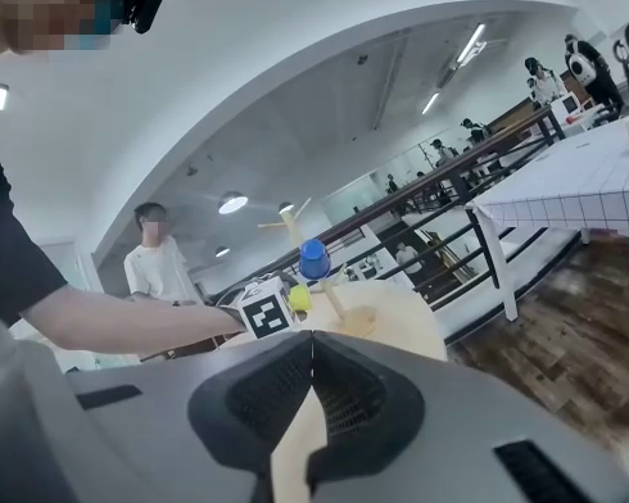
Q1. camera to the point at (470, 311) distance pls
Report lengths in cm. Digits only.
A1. 107.2

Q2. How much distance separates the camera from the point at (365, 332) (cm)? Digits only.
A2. 42.3

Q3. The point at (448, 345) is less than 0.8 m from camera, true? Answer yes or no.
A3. no

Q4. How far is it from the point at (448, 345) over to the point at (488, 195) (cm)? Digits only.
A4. 95.8

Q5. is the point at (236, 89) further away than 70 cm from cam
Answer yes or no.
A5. yes

